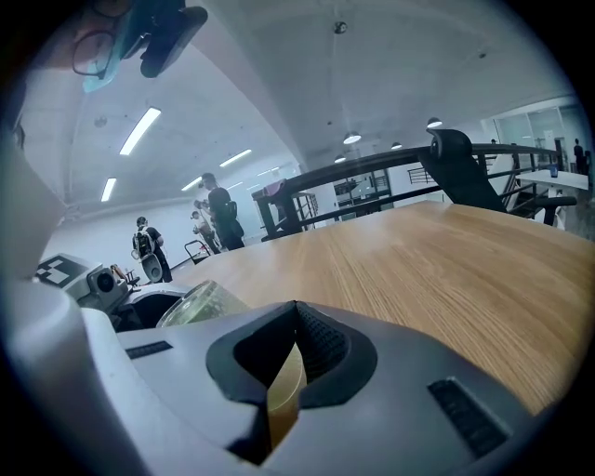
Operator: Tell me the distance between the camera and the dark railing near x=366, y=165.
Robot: The camera is 0.61 m from the dark railing near x=366, y=165.
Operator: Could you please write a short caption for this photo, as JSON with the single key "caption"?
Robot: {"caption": "A fisheye view past a gripper's jaws over a wooden table, with people standing in a large room"}
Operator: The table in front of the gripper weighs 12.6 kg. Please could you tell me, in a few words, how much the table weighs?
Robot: 12.6 kg
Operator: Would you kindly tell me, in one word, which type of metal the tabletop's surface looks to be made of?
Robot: Wood
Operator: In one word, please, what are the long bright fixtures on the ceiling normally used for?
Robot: Lighting
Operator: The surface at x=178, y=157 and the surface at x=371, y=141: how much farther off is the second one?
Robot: Just about 1.59 m.
